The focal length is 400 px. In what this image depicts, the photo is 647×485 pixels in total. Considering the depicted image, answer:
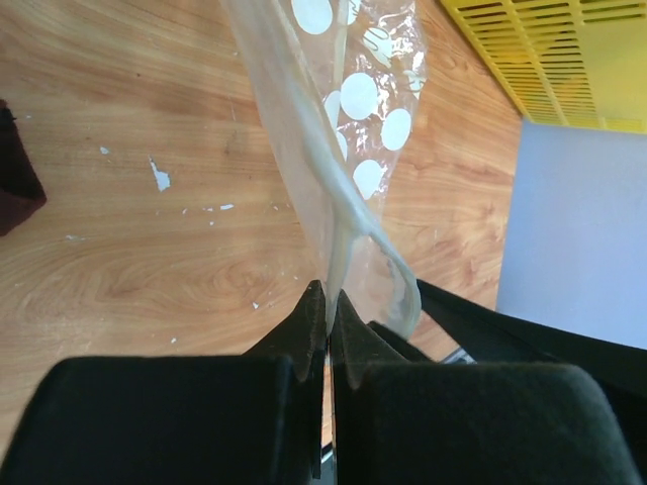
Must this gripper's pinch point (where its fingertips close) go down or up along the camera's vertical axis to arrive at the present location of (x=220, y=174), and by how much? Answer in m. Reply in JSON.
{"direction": "up", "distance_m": 0.058}

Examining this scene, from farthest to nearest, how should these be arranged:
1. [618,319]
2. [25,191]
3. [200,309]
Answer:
[618,319] > [200,309] > [25,191]

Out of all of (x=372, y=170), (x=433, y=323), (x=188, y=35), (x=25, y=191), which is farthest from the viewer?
(x=433, y=323)

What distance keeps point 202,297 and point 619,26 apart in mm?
395

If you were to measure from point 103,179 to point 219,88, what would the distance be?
0.256 ft

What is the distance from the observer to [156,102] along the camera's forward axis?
0.608ft

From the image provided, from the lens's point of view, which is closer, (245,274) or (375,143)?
(245,274)

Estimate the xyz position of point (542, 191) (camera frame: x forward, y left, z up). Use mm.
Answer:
(688, -373, 96)

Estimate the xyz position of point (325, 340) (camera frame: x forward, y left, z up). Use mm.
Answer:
(99, 1, -24)

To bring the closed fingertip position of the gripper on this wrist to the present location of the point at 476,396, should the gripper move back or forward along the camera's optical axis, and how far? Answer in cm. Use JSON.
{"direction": "back", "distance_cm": 11.6}

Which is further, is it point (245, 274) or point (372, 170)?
point (372, 170)

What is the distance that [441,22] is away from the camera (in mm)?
384

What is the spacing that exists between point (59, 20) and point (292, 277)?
0.185m

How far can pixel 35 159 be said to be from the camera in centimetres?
15.3

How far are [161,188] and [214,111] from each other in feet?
0.168

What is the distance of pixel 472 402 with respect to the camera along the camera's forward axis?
33 millimetres

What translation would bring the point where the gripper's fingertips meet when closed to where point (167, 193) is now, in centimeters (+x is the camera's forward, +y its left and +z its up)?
(4.8, 8.1, 4.5)

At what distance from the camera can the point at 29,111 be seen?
0.149 m

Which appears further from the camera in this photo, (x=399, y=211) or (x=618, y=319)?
(x=618, y=319)

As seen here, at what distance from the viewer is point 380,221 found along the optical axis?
35.7 centimetres

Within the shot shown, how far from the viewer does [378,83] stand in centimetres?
27.9

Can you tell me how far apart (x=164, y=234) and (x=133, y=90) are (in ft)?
0.225

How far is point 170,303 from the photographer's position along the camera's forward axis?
0.682ft

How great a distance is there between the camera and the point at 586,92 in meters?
0.471

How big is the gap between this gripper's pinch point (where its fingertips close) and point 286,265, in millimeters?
126

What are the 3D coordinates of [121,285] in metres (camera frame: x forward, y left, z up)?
(0.187, 0.099, -0.019)
